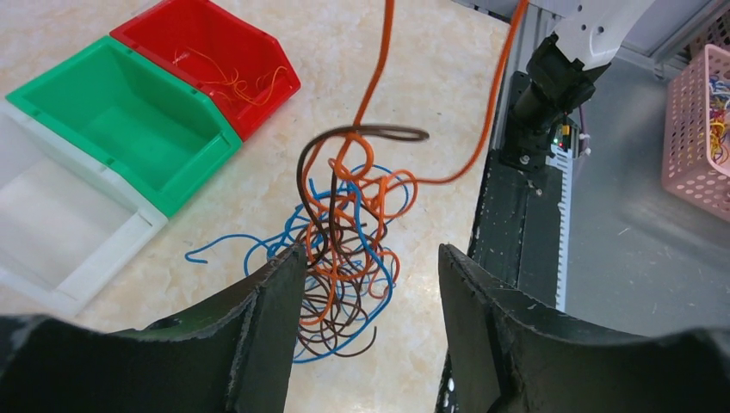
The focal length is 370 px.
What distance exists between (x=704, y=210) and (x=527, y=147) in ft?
0.99

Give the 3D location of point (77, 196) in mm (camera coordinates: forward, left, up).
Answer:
(404, 322, 11)

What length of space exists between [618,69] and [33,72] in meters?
0.93

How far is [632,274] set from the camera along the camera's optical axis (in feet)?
1.65

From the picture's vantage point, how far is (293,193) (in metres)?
0.46

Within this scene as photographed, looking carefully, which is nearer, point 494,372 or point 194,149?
point 494,372

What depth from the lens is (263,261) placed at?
0.42 meters

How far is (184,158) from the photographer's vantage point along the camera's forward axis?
1.468ft

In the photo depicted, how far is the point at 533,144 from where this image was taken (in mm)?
554

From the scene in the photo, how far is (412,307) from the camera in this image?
428 mm

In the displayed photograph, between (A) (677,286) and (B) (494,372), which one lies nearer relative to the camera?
(B) (494,372)

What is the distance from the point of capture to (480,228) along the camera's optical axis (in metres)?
0.49

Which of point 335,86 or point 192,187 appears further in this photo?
point 335,86

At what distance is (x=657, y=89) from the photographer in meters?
0.70

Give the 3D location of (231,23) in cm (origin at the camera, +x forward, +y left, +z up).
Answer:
(46.2, 17.5, 22.9)

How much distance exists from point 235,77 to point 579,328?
0.53 metres

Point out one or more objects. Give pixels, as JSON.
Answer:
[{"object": "orange strand", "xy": [386, 34]}]

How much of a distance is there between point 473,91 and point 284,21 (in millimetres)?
322
